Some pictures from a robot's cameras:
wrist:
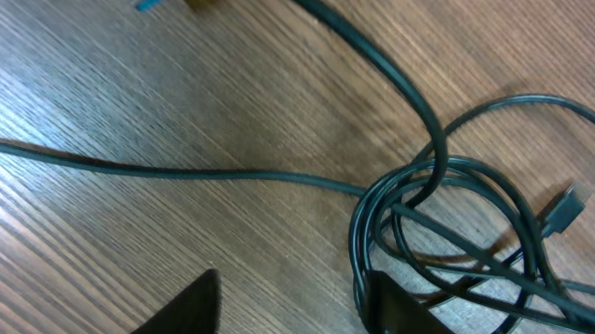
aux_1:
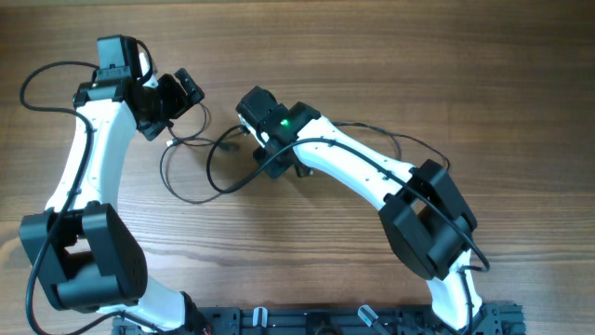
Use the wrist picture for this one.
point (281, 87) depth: 13.4 cm
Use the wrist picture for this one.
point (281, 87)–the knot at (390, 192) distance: 6.1 cm
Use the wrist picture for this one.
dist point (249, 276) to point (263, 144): 6.2 cm
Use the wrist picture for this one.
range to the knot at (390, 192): 12.6 cm
